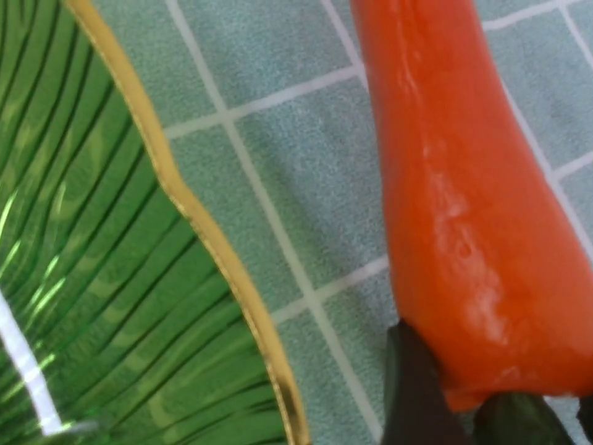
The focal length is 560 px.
Between the carrot @ 466,217 and the spot at 500,314, what's the distance? Answer: 0.018 m
The spot at 530,26 vs the carrot @ 466,217: how much deeper into the scene is the first? Answer: 0.106 m
Give the depth of the spot at 292,216 relative to the camera. Answer: 0.158 m
What is the distance between the camera and the spot at 506,348? Answer: 0.097 m
i need the depth for the spot at 500,314 Answer: 0.098 m
Using depth, how far is the spot at 479,134 from the spot at 563,297? Answer: 0.032 m
